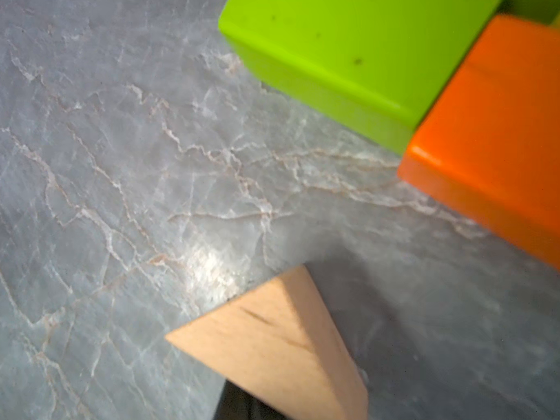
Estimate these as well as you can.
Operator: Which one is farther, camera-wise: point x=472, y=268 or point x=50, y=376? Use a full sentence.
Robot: Of the pair point x=472, y=268 and point x=50, y=376, the one farther out is point x=50, y=376.
